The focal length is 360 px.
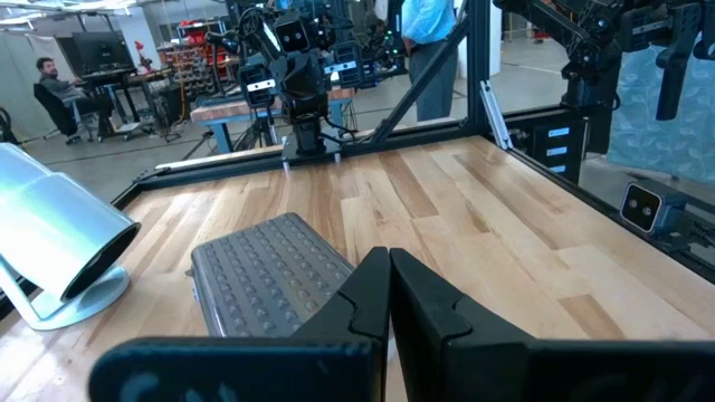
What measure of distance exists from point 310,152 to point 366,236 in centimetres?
34.2

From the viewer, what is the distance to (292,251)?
347 mm

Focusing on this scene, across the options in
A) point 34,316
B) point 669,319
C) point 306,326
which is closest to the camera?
point 306,326

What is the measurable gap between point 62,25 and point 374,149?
485.0cm

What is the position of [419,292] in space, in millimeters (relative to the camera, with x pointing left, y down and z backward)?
(-13, 19, -76)

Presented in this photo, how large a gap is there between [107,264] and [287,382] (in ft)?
1.616

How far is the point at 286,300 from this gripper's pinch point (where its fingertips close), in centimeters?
19.3

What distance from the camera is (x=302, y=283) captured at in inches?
11.83

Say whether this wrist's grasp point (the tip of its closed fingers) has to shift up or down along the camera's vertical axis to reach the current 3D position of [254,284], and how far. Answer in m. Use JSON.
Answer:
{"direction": "down", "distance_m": 0.049}

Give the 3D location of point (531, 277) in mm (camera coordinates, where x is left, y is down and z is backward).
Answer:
(-169, 72, -355)

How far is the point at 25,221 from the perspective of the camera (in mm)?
344

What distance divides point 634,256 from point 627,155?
101.32 inches

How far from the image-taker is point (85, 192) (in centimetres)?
39.2

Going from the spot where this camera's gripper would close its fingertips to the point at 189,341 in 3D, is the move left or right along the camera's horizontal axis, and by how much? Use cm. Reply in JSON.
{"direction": "left", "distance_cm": 2.7}

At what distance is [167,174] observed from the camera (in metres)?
0.795

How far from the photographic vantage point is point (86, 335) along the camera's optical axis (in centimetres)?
37.2

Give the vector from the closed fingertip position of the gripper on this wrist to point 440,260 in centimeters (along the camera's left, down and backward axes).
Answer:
(-7.9, 4.4, -29.2)

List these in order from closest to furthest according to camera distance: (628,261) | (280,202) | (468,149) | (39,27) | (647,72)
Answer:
(628,261) < (280,202) < (468,149) < (647,72) < (39,27)

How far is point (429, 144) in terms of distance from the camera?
0.767 m

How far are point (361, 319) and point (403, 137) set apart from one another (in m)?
0.730

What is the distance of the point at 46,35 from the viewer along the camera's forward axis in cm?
384.6

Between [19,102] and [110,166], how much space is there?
1.826 meters

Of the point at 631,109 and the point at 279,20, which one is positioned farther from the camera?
the point at 631,109

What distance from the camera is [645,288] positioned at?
12.57 inches

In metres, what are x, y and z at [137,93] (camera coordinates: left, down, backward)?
(2.601, -1.299, -4.202)

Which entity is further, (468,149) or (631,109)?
(631,109)
